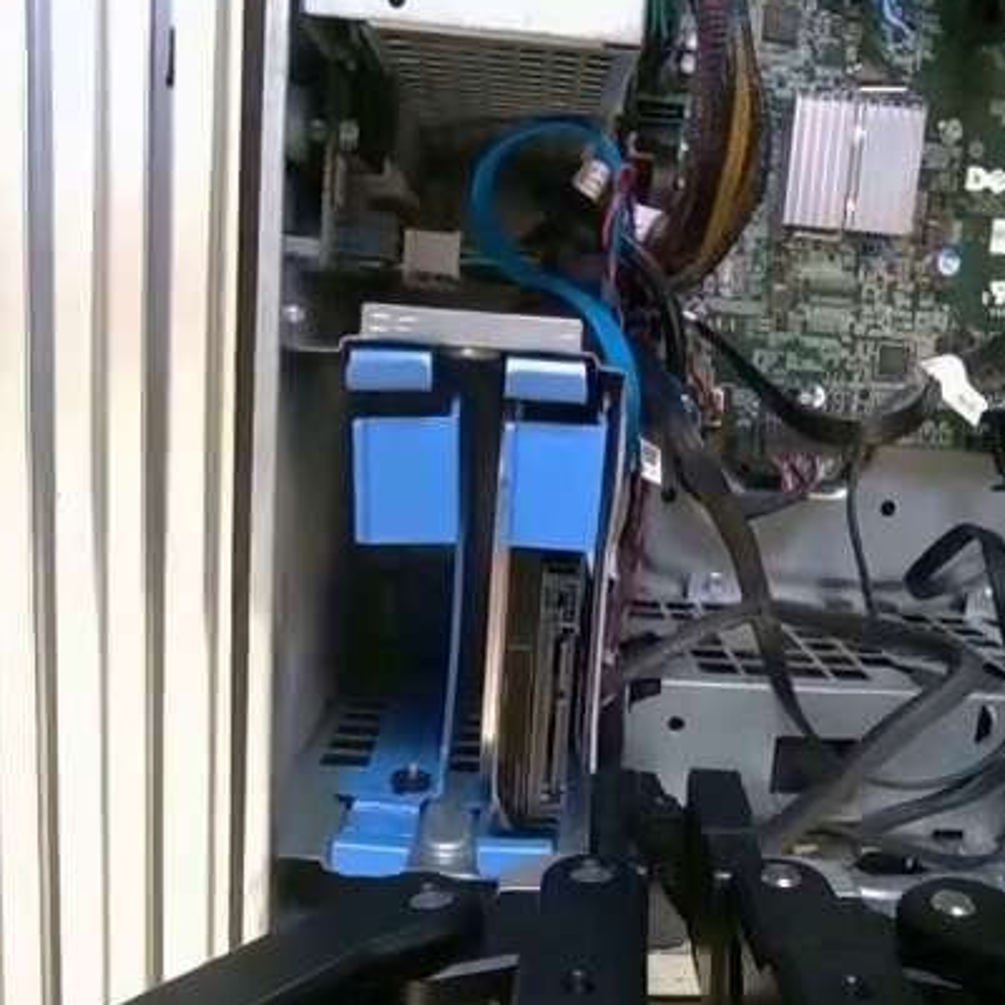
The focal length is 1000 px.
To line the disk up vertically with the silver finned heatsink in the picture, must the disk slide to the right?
Yes.
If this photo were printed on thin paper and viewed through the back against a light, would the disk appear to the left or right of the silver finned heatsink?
Right.
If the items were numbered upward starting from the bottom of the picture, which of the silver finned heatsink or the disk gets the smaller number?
The disk.
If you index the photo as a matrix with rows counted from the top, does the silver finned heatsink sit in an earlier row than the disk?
Yes.
